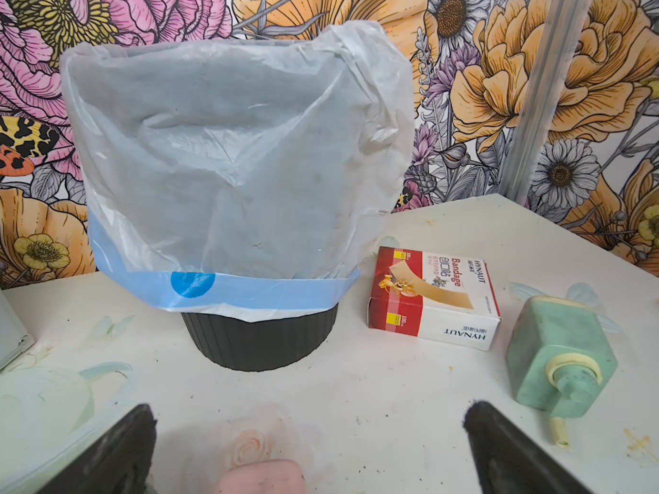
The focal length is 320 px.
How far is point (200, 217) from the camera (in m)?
0.216
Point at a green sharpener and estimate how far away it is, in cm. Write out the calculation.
Pixel: (562, 363)
Edges: (527, 405), (588, 308)
Apparent span = sqrt((588 - 527)**2 + (405 - 308)**2) = 115 px
True span ~ 9.7 cm
Distance from the camera = focal length * true span / apparent span = 320 * 9.7 / 115 = 27.0 cm
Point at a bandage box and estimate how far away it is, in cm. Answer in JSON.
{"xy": [431, 293], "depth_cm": 36.1}
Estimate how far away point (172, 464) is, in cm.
26.5
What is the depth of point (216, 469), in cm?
26.2
